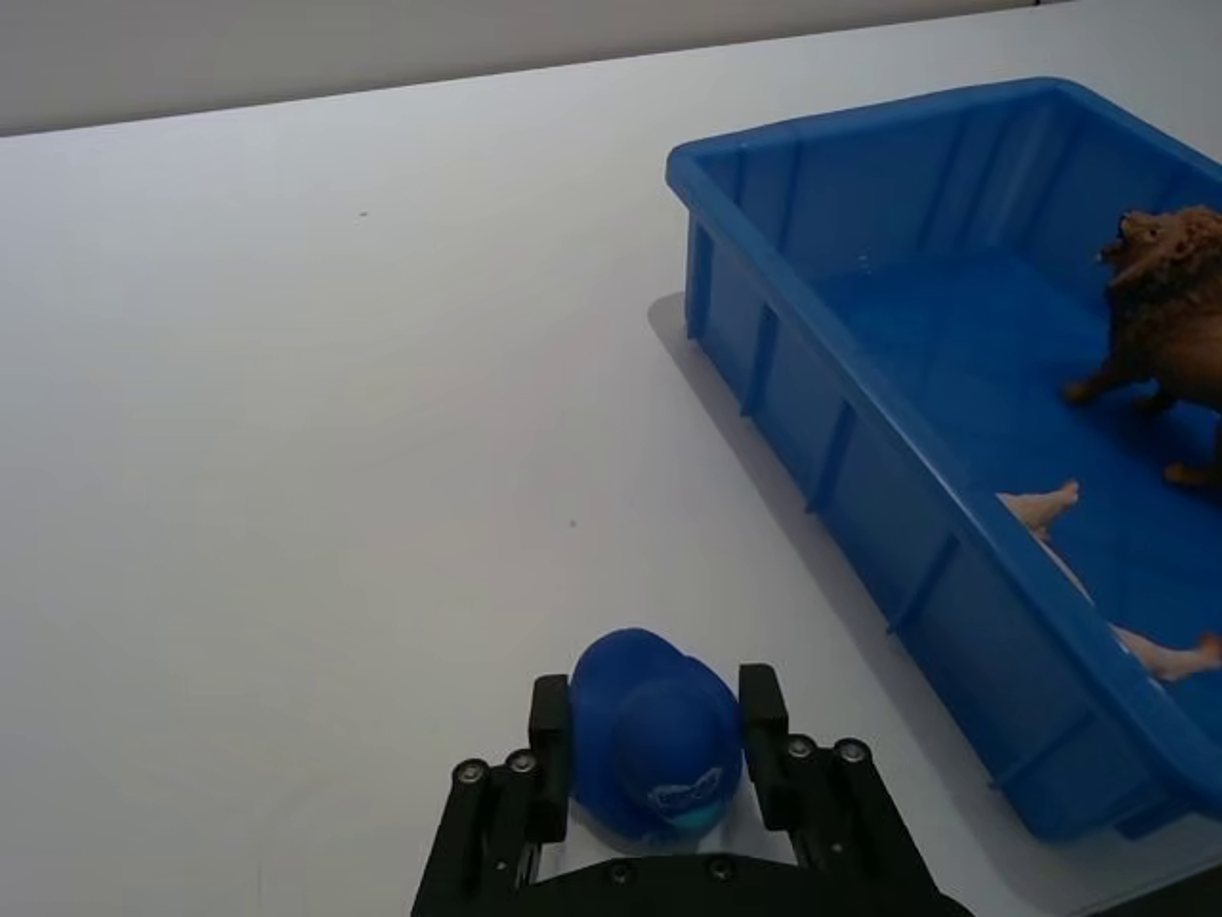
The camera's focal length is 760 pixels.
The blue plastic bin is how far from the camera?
302 millimeters.

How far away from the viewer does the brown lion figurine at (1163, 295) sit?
225 millimeters.

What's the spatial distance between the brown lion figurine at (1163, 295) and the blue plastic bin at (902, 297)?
93 millimeters.

